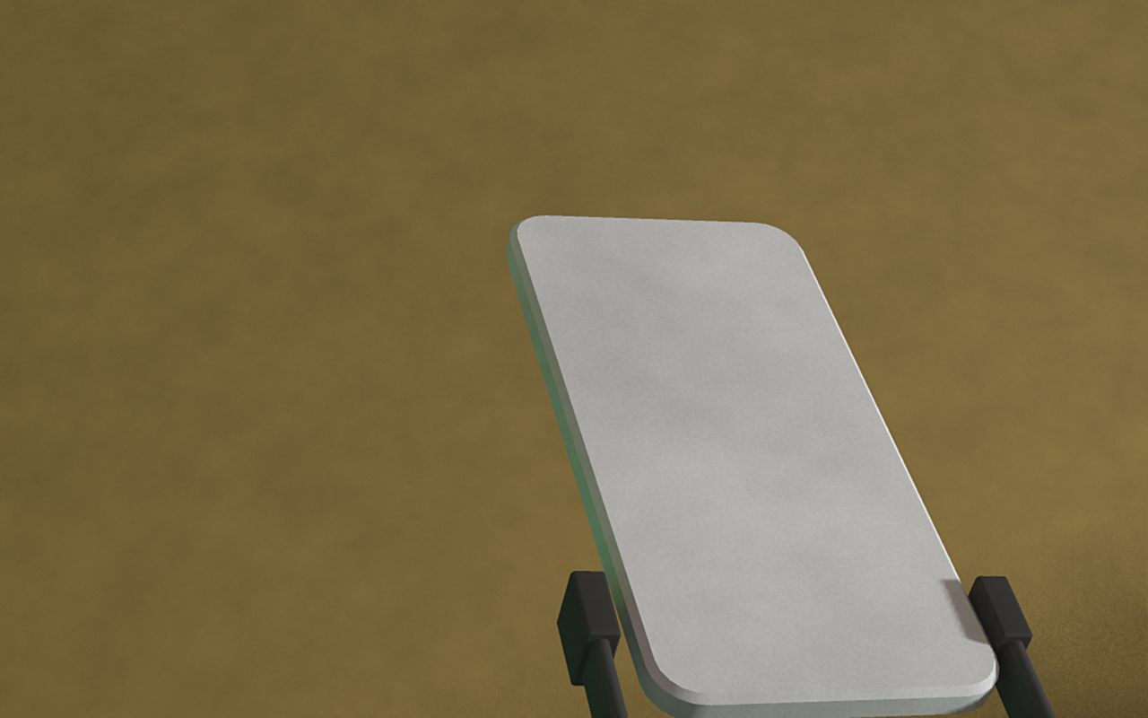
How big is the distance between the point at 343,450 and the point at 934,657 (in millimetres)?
1371

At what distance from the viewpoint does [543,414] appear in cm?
179.5

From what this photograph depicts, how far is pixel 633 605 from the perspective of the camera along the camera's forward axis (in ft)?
1.392

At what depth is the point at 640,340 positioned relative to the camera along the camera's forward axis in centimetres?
48.9

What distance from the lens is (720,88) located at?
2.020 metres

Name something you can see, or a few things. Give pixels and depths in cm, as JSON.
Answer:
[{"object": "phone", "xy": [741, 477], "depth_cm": 45.9}]

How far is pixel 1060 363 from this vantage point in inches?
71.57

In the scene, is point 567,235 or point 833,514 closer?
point 833,514

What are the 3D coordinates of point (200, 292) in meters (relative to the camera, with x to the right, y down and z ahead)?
(-0.319, -0.057, 1.881)

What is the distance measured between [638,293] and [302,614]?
3.999 feet

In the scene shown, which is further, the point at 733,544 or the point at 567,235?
the point at 567,235

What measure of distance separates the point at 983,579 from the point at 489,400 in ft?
4.489

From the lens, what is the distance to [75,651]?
166.6 centimetres

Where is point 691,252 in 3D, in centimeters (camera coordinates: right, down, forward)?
(2.8, -2.5, 51.9)

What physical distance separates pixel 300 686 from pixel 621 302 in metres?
1.194

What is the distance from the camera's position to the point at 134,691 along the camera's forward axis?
1.643 m

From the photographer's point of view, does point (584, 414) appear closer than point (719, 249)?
Yes

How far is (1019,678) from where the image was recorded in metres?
0.430
